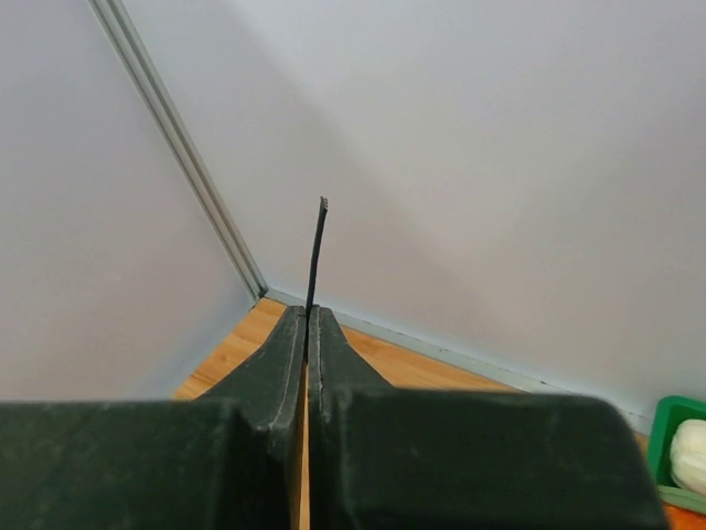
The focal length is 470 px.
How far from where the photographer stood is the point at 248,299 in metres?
0.98

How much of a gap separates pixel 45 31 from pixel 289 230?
0.45 m

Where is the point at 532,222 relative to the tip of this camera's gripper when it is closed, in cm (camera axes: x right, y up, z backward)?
(20.6, 6.1, -36.3)

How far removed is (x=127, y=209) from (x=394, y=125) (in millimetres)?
466

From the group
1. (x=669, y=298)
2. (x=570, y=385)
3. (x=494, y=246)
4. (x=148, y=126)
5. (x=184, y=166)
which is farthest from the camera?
(x=184, y=166)

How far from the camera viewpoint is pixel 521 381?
67.5cm

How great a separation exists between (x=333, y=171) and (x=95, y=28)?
1.343 ft

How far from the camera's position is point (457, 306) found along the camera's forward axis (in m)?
0.67

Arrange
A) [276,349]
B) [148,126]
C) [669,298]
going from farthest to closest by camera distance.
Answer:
1. [148,126]
2. [669,298]
3. [276,349]

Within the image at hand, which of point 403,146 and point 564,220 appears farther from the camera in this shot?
point 403,146

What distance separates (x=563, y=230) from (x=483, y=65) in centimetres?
18.4

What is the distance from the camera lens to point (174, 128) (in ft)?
2.48

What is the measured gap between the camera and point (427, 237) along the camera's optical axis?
613 mm

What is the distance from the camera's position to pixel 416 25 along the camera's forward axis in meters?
0.44

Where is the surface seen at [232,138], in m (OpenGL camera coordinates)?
(-0.186, 0.194, -0.710)

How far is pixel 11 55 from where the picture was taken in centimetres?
57.0

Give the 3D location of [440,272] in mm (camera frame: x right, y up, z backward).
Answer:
(115, -9, -643)

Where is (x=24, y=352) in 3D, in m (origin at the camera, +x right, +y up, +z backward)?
(-0.485, -0.130, -0.653)

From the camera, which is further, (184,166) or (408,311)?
(184,166)

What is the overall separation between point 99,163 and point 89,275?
0.574 feet

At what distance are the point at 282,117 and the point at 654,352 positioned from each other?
0.51 m

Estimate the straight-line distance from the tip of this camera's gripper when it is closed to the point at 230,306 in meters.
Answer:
0.84

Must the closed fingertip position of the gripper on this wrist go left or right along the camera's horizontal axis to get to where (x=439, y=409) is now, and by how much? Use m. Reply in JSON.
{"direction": "right", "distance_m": 0.027}

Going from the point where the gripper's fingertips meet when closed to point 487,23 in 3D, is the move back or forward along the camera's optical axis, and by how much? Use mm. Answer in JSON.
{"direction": "forward", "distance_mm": 255}

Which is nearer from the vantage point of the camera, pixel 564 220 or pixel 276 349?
pixel 276 349

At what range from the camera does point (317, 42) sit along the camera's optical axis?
1.666 ft

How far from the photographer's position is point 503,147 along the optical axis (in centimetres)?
47.2
